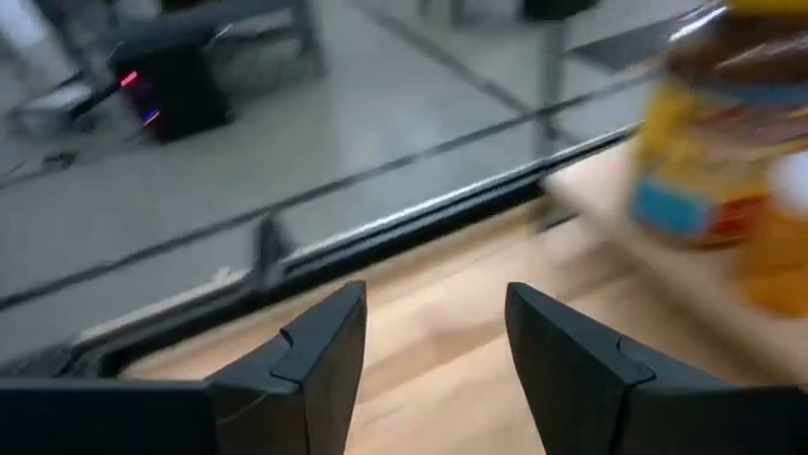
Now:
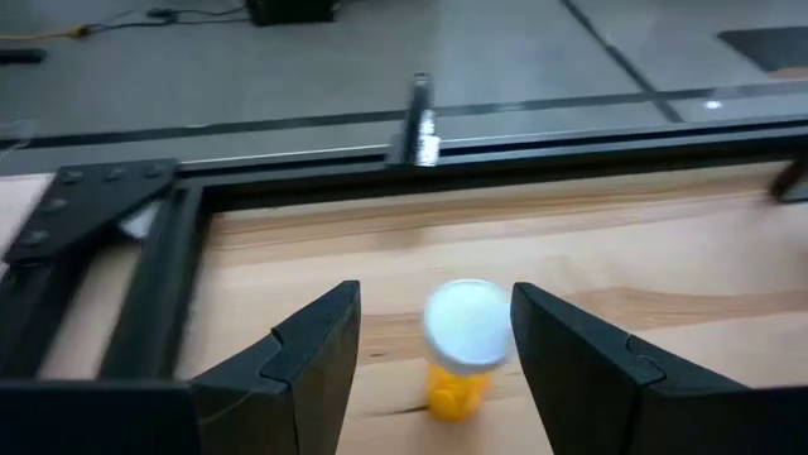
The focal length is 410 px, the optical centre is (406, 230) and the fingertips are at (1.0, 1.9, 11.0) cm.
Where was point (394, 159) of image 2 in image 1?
[256, 285]
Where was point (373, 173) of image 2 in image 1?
[243, 299]
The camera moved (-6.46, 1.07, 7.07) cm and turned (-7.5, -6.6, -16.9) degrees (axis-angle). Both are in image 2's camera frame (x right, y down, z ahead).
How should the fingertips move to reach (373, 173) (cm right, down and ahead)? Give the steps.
Match in image 1: (243, 299)
Lens distortion: small
Without the rotation = (243, 299) rotated by (7.5, 6.6, 16.9) degrees = (291, 203)
Parallax in x = 291 - 373 = -82 px
Pixels from centre = 291 - 406 = -115 px
Depth = (focal length * move right - pixels from centre * move ahead) / parallax = (410 * (-6.46) - (-115) * 7.07) / (-82) = (-2648.6 - (-813.05)) / (-82) = -1835.55 / (-82) = 22.4 cm
Right of the camera = (x - centre x) * depth / focal length = (373 - 406) * 22.4 / 410 = -1.8 cm
Down from the camera = (y - centre y) * depth / focal length = (173 - 230) * 22.4 / 410 = -3.1 cm
Offset = (right, down, depth) - fingertips = (-1.8, -3.1, 22.4) - (1.0, 1.9, 11.0) = (-2.8, -5.0, 11.4) cm
Between the fingers? no
